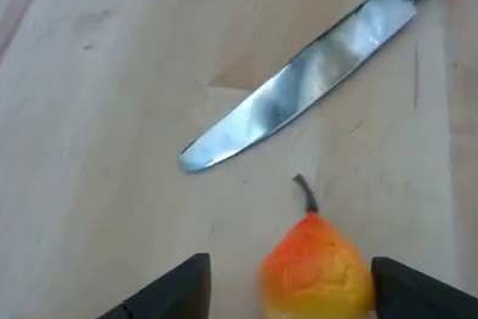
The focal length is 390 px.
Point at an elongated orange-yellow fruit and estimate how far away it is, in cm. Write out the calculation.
Pixel: (316, 273)
Edge pixels: (262, 298), (343, 238)
Span in pixels = sqrt((343 - 262)^2 + (298 - 238)^2) = 101 px
Physical span: about 2.5 cm
Distance from the camera = focal length * physical span / span in pixels = 390 * 2.5 / 101 = 9.7 cm
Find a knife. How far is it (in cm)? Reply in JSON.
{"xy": [316, 71], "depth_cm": 14.9}
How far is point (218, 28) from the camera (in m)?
0.162
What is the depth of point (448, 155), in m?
0.136
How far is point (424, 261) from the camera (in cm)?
12.1
